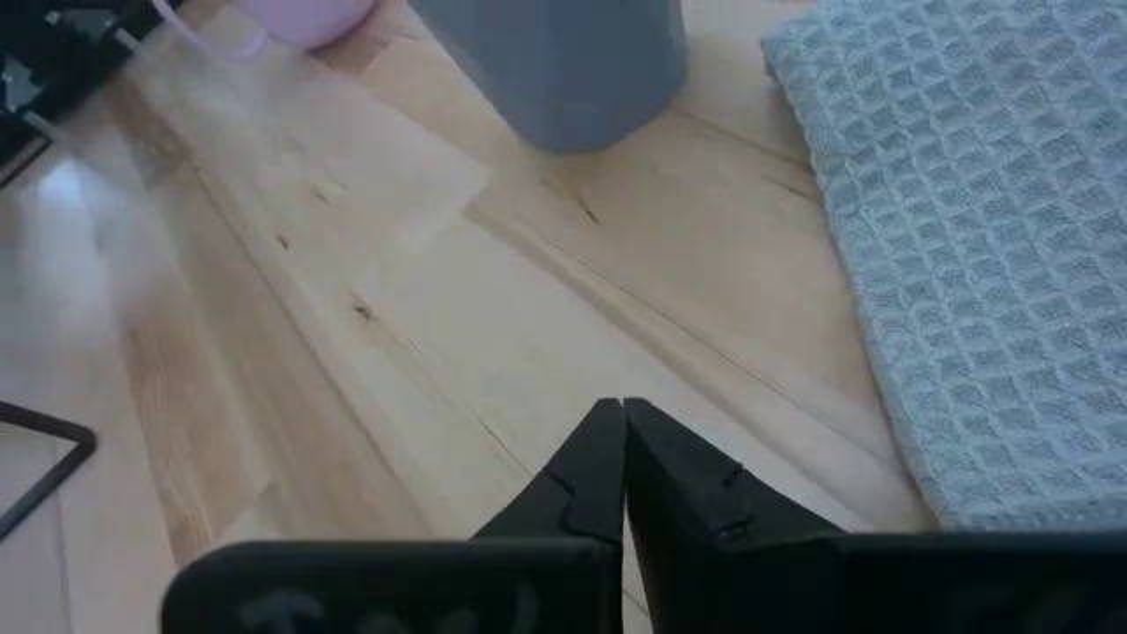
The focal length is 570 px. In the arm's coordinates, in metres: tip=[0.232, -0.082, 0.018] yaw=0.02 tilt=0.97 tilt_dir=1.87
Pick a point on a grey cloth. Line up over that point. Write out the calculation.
Grey cloth: pixel (957, 95)
Going straight down, the gripper lands at: (665, 470)
Offset right in the picture ≈ 0.084 m
Offset up in the picture ≈ 0.075 m
Picture right, in the arm's axes = (cos(yaw), sin(yaw)) = (cos(0.02), sin(0.02)) = (1.000, 0.020)
Picture up, in the arm's axes = (-sin(yaw), cos(yaw)) = (-0.020, 1.000)
Move = offset right × picture right + offset up × picture up = 0.084 × (1.000, 0.020) + 0.075 × (-0.020, 1.000) = (0.083, 0.077) m
Goal = tip + move = (0.232, -0.082) + (0.083, 0.077) = (0.315, -0.005) m
Length of the move = √(0.083² + 0.077²) = 0.113 m
Already lined up (within 0.02 m)? 0.113 ≥ 0.02, so no
